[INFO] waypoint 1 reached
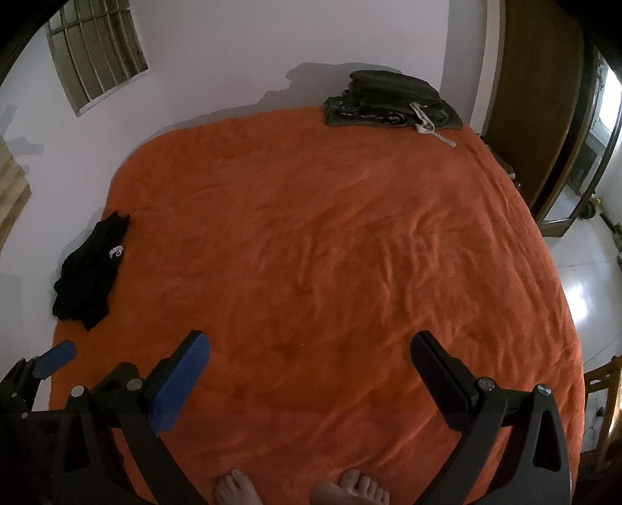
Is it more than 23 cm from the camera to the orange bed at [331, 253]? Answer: yes
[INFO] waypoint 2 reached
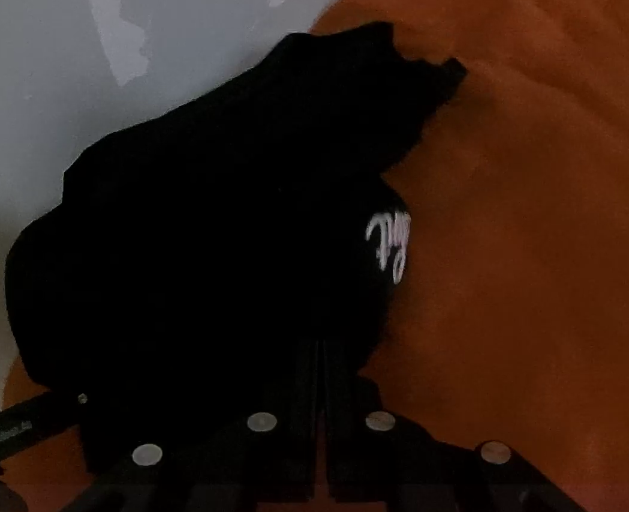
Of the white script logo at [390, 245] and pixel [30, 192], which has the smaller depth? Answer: the white script logo at [390, 245]
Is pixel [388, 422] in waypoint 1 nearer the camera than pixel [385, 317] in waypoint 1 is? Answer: yes
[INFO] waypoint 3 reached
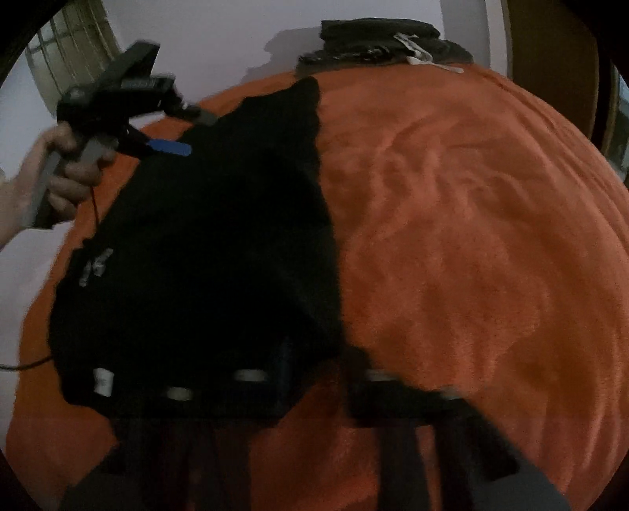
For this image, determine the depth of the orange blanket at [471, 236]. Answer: 14.1 cm
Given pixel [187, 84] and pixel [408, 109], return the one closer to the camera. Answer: pixel [408, 109]
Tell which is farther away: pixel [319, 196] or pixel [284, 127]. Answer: pixel [284, 127]
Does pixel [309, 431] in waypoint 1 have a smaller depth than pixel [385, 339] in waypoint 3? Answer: no
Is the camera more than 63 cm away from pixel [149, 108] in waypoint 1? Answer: yes
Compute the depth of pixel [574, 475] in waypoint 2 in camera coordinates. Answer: 10.1 cm
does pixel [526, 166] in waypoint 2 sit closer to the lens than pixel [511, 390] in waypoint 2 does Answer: no
